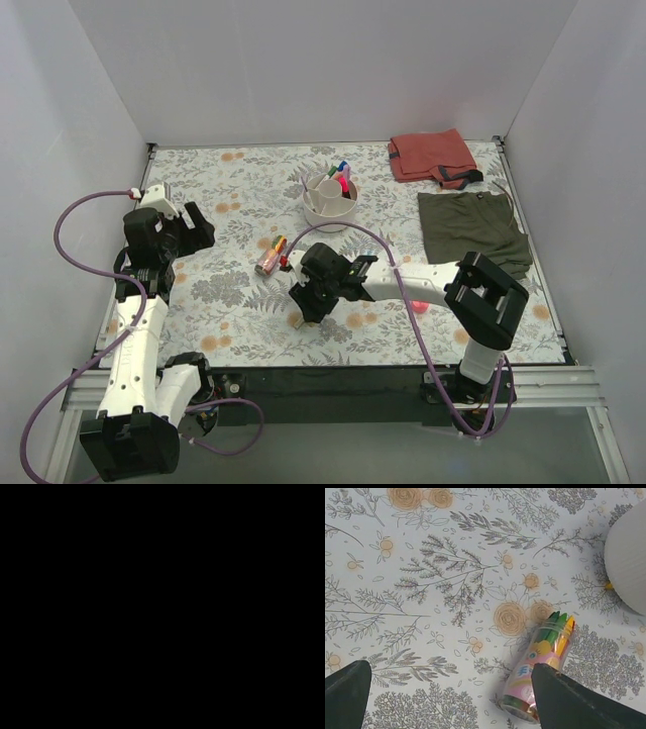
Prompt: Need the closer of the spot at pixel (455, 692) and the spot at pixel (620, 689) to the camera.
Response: The spot at pixel (455, 692)

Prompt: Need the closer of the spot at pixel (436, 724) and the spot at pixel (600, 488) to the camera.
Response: The spot at pixel (436, 724)

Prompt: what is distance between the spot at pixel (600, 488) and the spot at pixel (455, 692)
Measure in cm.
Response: 34.1 centimeters

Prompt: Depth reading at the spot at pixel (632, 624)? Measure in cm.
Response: 44.7 centimeters

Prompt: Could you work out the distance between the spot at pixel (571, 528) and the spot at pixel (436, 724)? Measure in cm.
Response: 29.4 centimeters

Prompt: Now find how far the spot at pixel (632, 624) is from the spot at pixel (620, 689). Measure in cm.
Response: 8.7 centimeters

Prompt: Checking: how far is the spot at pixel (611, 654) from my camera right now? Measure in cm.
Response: 42.4 centimeters

